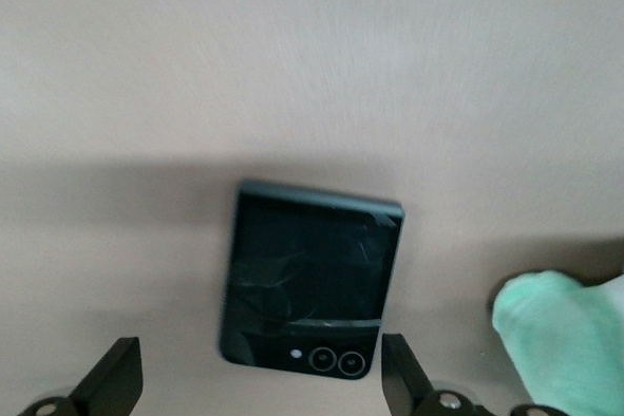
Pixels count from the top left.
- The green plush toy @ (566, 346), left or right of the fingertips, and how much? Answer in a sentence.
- The off-center distance of the green plush toy @ (566, 346) from the gripper centerline is 108 millimetres to the right.
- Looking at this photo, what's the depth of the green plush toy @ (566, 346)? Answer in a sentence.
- The camera sees the green plush toy @ (566, 346) at a depth of 141 millimetres.
